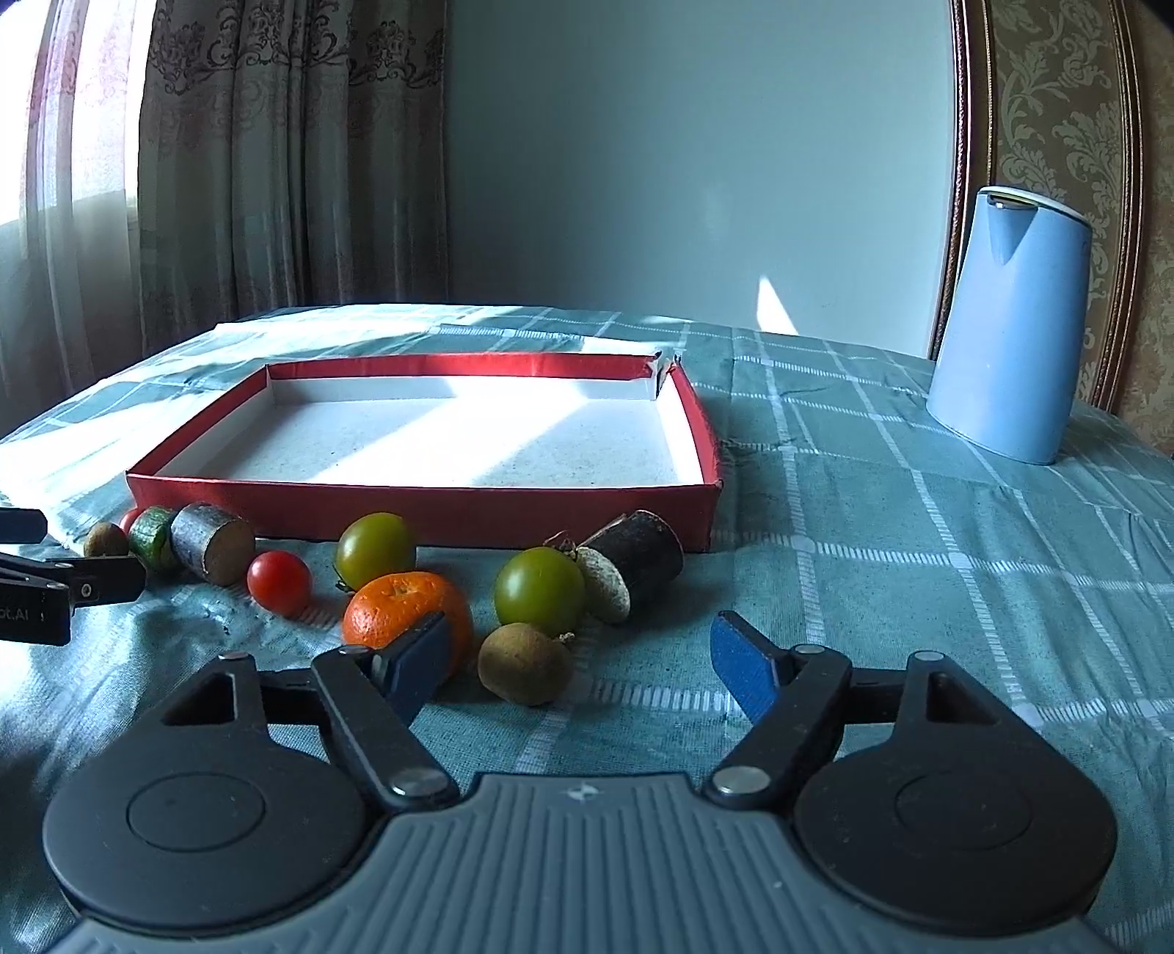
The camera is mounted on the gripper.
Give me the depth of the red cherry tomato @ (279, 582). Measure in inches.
7.6 inches.

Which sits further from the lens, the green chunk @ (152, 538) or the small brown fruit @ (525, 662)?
The green chunk.

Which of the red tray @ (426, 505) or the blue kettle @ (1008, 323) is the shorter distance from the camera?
The red tray.

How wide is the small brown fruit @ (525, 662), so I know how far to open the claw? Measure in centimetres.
3.0 centimetres.

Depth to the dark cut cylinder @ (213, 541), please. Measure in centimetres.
19.7 centimetres.

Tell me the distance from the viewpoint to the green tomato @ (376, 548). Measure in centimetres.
20.5 centimetres.

